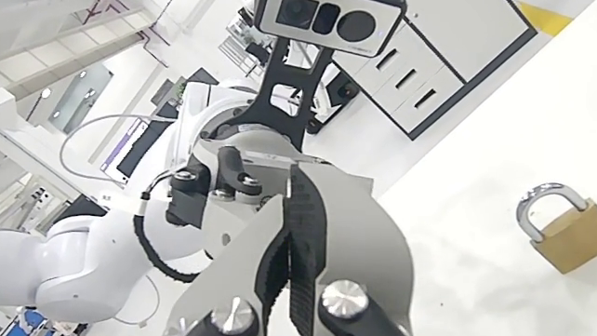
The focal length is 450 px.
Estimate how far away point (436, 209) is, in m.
0.44
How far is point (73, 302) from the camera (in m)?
0.44
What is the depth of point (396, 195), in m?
0.53
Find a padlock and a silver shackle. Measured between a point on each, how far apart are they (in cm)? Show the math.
Padlock: at (581, 235), depth ≈ 26.5 cm
Silver shackle: at (536, 194), depth ≈ 26.9 cm
Offset across the image ≈ 3.6 cm
Depth offset = 26.9 - 26.5 = 0.4 cm
Distance = √(offset across the image² + depth offset²) = √(3.6² + 0.4²) = 3.6 cm
